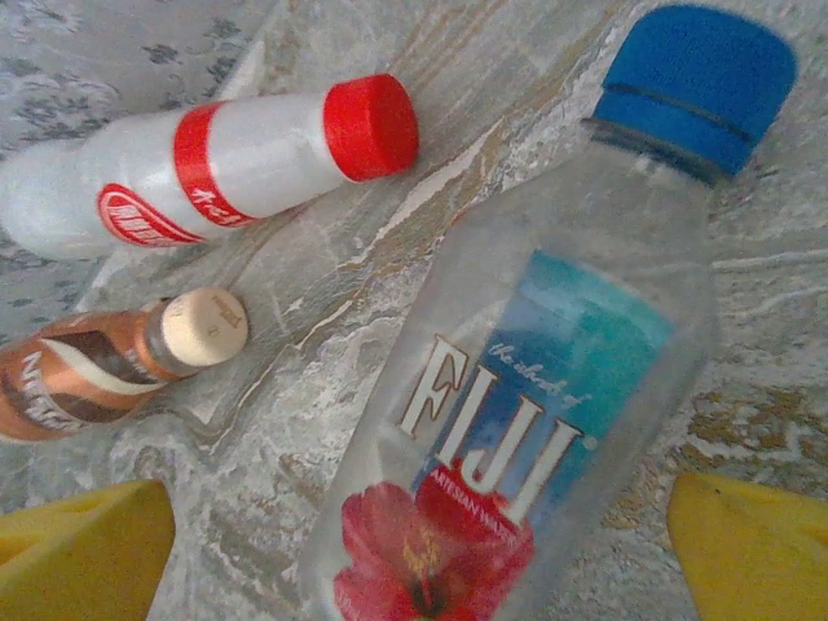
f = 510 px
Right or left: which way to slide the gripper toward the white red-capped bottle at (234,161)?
left
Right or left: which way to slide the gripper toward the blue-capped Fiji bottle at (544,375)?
right
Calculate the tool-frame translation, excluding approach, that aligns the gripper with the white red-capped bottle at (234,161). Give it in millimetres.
59 millimetres left and 46 millimetres up
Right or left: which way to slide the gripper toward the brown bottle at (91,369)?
left
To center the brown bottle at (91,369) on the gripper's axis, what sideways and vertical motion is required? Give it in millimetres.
143 millimetres left and 45 millimetres down
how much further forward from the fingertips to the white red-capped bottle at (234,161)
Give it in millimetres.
100 millimetres
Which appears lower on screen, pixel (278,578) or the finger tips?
pixel (278,578)
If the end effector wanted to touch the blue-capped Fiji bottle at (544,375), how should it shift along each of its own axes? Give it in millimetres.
21 millimetres right, 24 millimetres up and 6 millimetres forward
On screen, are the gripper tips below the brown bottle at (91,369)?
yes
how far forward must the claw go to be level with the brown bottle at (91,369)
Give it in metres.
0.118 metres
